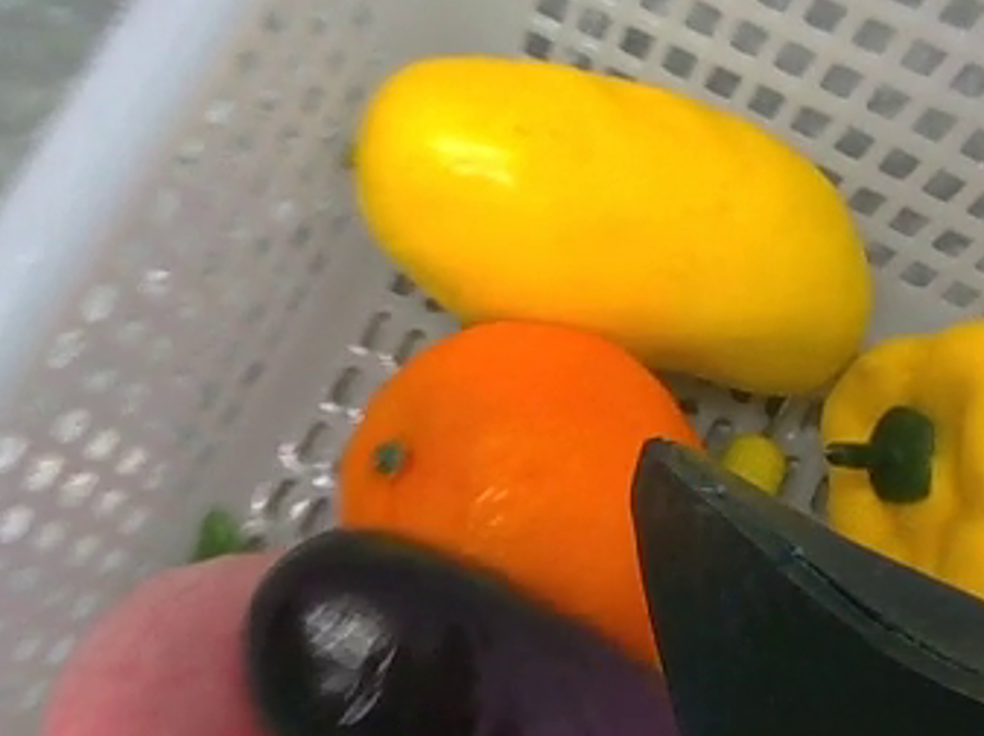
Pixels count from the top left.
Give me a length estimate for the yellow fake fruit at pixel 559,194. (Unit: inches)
4.5

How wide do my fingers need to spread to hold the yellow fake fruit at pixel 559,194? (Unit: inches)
2.1

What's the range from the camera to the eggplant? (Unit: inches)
6.3

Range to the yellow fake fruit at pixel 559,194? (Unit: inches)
9.1

